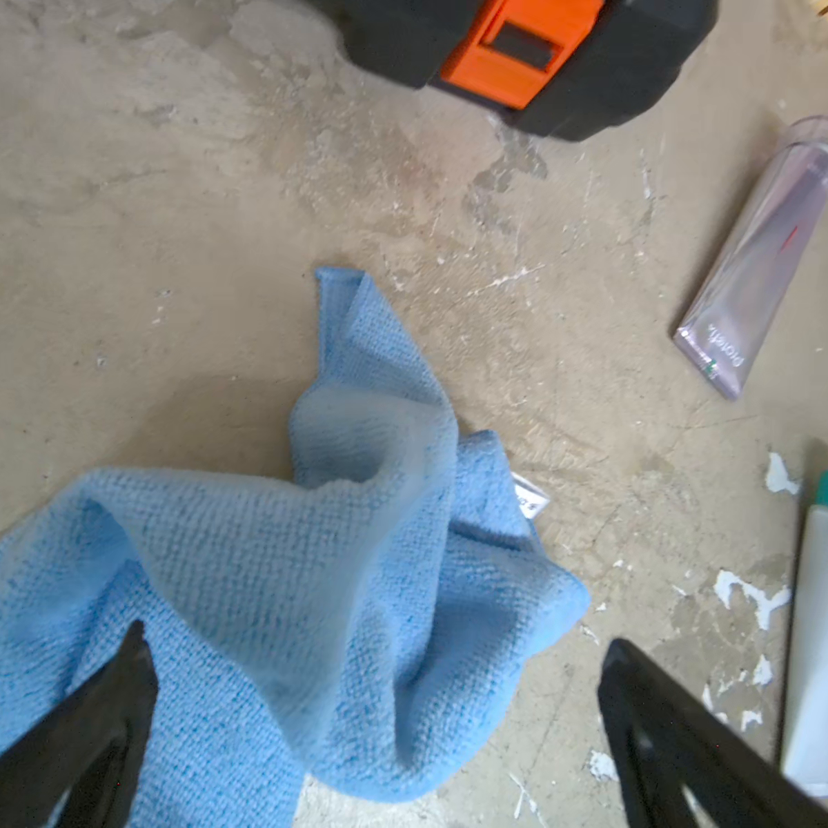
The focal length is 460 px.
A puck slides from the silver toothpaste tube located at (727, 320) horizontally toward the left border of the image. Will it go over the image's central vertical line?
yes
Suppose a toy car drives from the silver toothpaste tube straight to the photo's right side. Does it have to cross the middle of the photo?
no
